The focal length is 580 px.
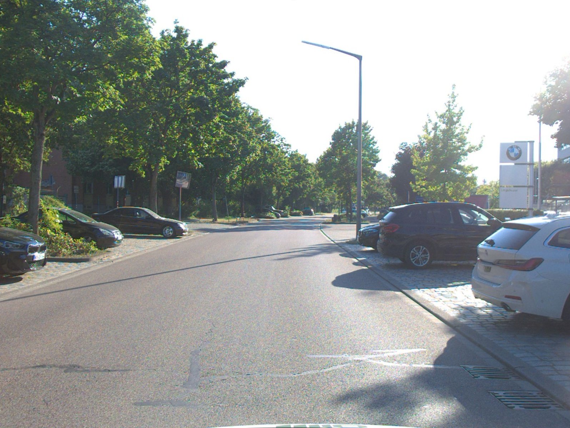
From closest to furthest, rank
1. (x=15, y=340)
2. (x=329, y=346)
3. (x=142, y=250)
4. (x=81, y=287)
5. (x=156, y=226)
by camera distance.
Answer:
(x=329, y=346) → (x=15, y=340) → (x=81, y=287) → (x=142, y=250) → (x=156, y=226)

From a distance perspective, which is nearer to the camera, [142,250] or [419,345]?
[419,345]

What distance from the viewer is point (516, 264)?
289 inches

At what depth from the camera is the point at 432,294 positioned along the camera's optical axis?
10.3 metres

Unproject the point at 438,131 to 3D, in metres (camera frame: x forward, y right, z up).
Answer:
(40.44, 10.83, 5.52)

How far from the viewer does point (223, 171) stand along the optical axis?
184 ft

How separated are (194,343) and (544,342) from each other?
13.3ft

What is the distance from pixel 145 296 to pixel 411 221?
25.4 ft

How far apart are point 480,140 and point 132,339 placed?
37322 millimetres

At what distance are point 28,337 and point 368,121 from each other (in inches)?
2299

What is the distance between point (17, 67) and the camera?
14.9 m

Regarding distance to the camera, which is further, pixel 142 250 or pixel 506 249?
pixel 142 250

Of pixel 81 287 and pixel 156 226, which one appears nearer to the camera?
pixel 81 287

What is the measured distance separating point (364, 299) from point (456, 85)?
111ft

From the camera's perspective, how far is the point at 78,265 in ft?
51.6

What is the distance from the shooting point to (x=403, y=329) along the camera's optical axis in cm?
750

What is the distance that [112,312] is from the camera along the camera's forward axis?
8.77 metres

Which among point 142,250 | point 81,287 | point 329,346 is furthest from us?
point 142,250

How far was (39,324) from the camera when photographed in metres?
8.02

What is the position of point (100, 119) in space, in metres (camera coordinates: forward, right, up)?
(30.73, -9.85, 4.78)

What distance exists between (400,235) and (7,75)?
35.4 feet

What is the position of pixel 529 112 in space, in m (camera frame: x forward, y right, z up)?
(20.23, 8.66, 3.41)

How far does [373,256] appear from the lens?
18.2m
